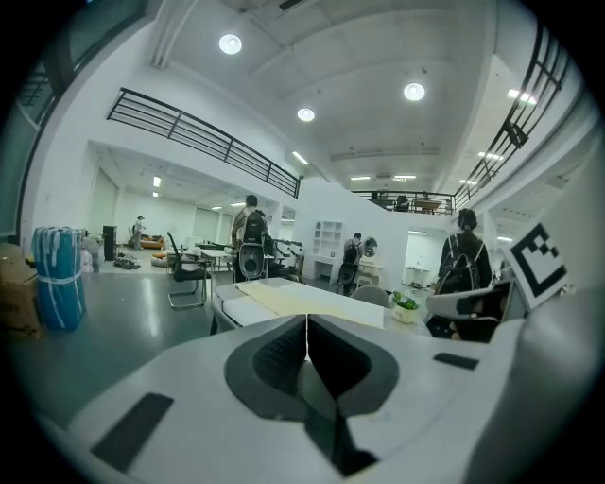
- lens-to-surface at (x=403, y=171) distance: 640cm.
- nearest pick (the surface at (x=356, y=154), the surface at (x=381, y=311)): The surface at (x=381, y=311).
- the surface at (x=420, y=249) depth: 486cm.
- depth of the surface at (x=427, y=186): 602cm.
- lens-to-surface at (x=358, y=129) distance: 465cm.
